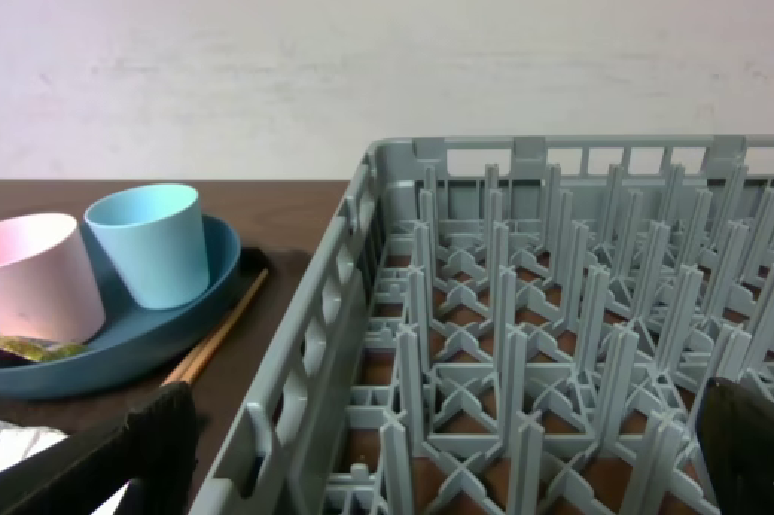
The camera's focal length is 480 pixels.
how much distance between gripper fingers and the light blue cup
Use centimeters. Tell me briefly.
Something like 32.5 cm.
